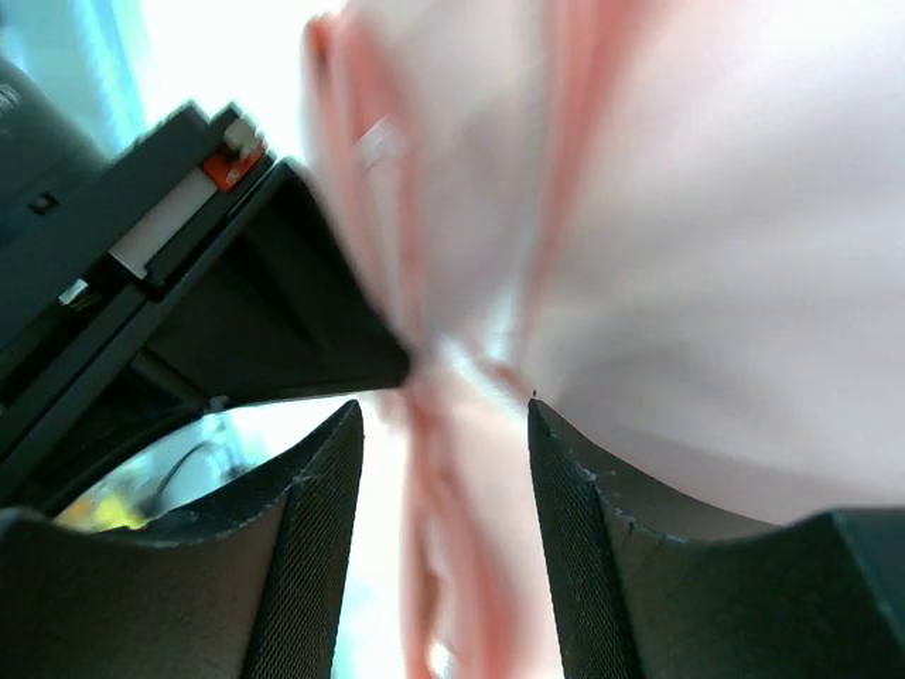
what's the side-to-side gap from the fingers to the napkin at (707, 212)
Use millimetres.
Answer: 53 millimetres to the right, approximately.
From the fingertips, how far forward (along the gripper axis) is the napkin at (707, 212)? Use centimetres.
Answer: About 0.8 centimetres.
